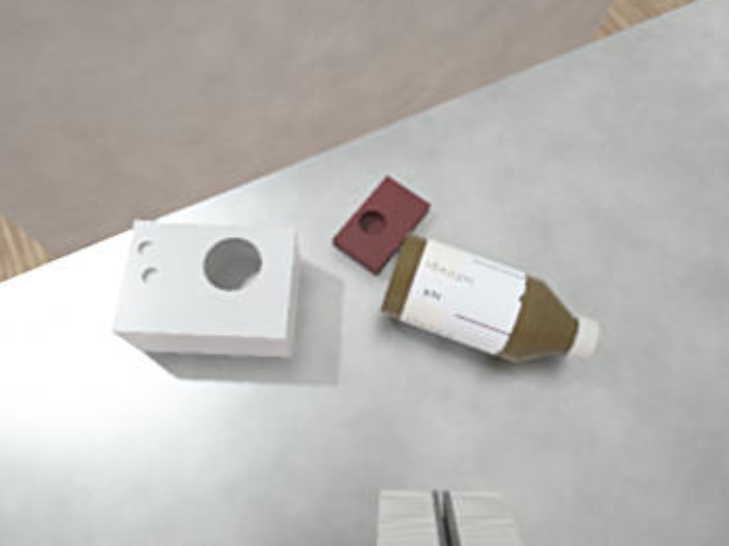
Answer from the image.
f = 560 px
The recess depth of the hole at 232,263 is 3.3 cm.
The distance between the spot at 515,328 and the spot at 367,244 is 12.7 cm.
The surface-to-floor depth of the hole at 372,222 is 1.1 cm.
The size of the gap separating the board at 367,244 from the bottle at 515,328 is 0.6 cm.
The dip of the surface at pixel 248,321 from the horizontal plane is 0°.
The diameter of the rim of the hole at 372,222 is 2.2 cm.
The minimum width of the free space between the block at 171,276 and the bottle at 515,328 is 6.0 cm.
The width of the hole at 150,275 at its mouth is 1.1 cm.
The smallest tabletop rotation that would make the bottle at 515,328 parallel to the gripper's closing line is 19°.
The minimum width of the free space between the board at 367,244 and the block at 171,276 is 2.6 cm.
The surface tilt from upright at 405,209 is 90°.
